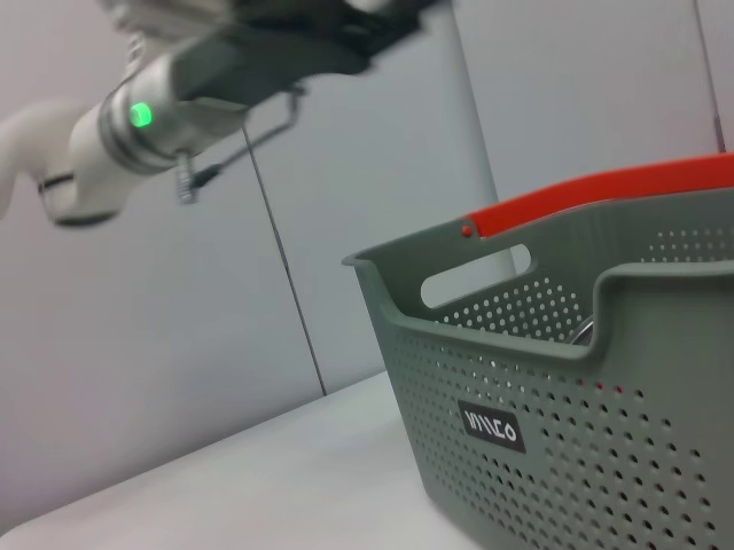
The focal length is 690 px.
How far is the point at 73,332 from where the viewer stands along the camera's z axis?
0.78 meters

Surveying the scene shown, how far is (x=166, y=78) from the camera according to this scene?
47.5 cm

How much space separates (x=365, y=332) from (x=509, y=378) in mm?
551

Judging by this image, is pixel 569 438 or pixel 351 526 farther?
pixel 351 526

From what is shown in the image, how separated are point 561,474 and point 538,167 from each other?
1.718ft

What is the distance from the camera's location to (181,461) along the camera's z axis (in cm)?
79.1

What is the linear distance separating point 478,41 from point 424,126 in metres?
0.12

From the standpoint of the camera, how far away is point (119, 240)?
78.4 cm

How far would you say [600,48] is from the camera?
2.142ft

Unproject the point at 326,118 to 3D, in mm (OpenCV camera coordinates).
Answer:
(-58, -194, 848)

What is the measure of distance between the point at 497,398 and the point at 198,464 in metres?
0.49

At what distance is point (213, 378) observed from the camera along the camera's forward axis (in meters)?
0.83

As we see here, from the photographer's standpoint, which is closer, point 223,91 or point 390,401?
point 223,91

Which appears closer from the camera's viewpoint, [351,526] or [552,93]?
[351,526]

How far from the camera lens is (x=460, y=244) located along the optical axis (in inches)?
22.44

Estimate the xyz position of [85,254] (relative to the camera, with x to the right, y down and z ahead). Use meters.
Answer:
(-0.319, -0.025, 0.774)

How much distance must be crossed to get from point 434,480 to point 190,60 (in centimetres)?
33.4

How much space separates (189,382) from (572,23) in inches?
22.52

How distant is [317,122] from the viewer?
845mm

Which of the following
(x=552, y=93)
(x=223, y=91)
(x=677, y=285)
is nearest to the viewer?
(x=677, y=285)

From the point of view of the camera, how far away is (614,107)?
0.66 metres

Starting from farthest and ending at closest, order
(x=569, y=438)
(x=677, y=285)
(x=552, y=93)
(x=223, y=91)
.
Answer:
(x=552, y=93) > (x=223, y=91) > (x=569, y=438) > (x=677, y=285)

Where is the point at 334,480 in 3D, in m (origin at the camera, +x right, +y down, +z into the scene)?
(-0.035, 0.183, 0.627)
